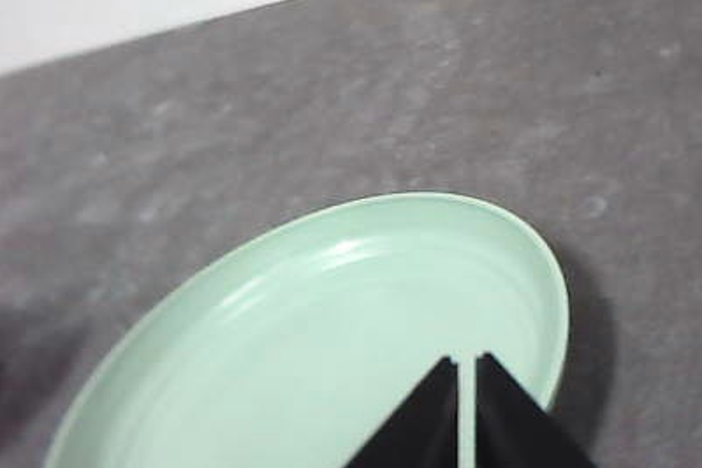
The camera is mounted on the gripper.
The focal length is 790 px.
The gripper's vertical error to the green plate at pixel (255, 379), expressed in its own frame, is 119 mm down.
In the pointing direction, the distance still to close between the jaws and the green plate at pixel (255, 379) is 174 mm.
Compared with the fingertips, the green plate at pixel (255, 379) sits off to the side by 86 mm to the left.
